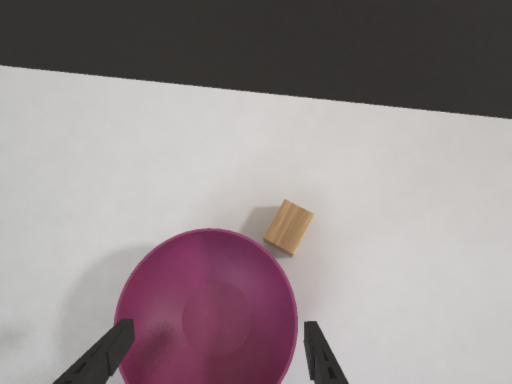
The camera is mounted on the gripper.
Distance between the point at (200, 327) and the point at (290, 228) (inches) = 3.4
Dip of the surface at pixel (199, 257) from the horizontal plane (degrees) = 44
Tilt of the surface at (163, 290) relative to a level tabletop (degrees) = 41
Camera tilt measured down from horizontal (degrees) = 70
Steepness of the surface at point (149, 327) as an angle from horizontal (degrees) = 46
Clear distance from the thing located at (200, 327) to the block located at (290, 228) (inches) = 0.5
